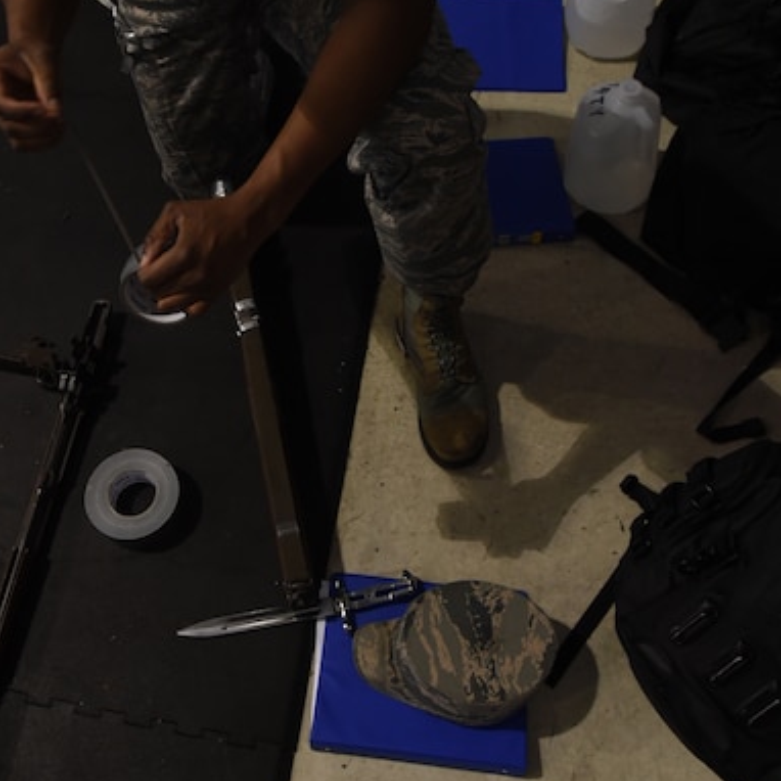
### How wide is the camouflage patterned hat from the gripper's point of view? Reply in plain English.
To fit around the camouflage patterned hat, the fingers should spread 0.16 meters.

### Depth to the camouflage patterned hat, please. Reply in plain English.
Looking through the camera, the camouflage patterned hat is about 1.49 meters away.

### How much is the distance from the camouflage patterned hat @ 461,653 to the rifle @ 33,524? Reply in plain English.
Between the camouflage patterned hat @ 461,653 and the rifle @ 33,524, the distance is 0.58 meters.

